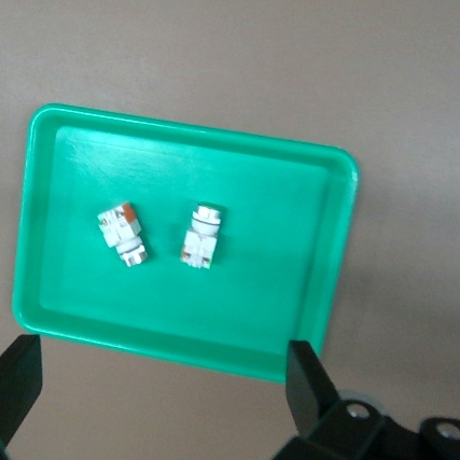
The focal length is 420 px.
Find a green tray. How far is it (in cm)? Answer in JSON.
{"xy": [228, 317], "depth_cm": 46.6}
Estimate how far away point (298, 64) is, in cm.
42.1
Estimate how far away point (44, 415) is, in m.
0.503
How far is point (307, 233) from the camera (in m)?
0.444
